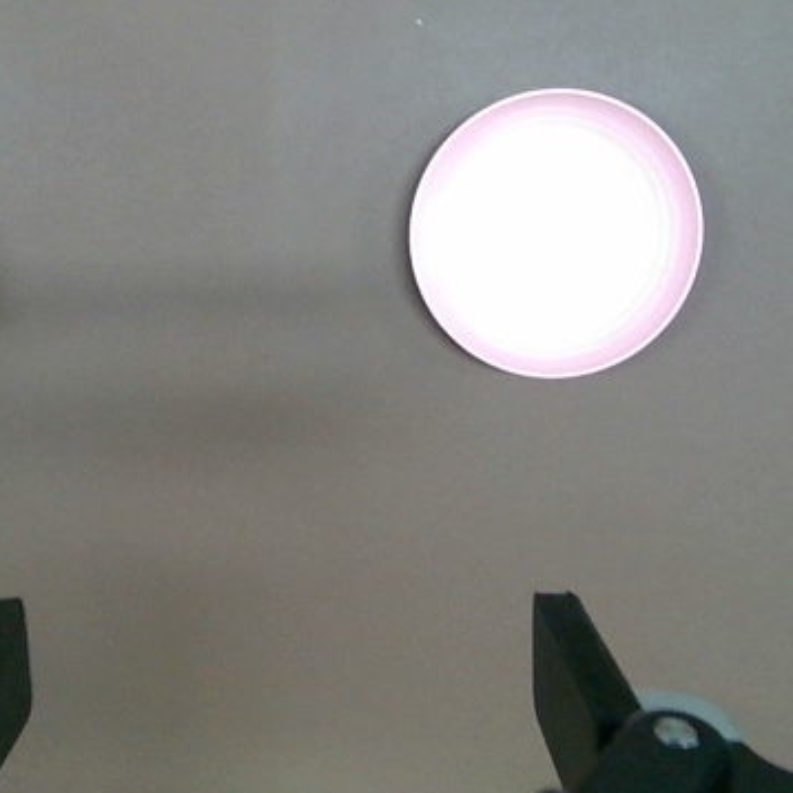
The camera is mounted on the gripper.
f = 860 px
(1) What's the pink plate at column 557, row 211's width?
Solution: 19.5 centimeters.
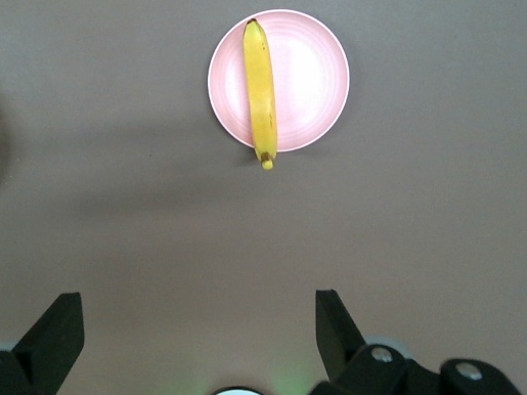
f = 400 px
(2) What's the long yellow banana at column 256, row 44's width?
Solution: 3.4 centimeters.
